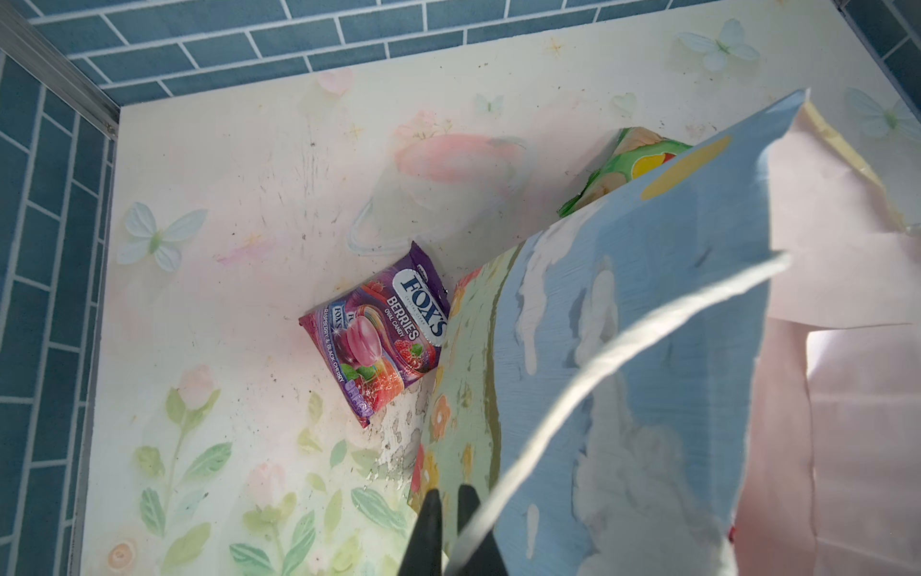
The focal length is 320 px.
The horizontal offset in the image from the tool tip to the large red packet is 8 cm to the left.
The camera's distance to the large red packet comes out to 34 cm.
